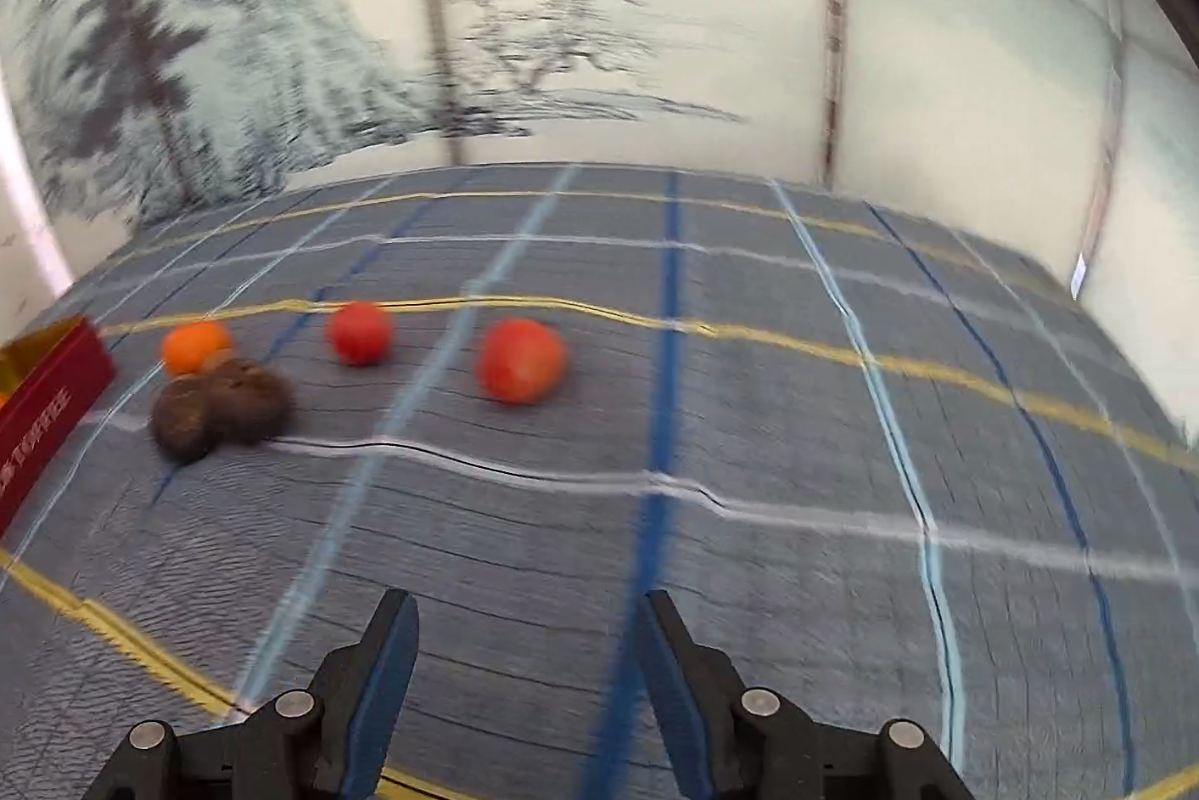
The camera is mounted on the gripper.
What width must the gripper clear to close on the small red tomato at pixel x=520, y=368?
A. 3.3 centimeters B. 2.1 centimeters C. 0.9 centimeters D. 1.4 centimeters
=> A
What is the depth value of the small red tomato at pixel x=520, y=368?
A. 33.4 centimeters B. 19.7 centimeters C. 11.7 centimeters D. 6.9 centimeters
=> B
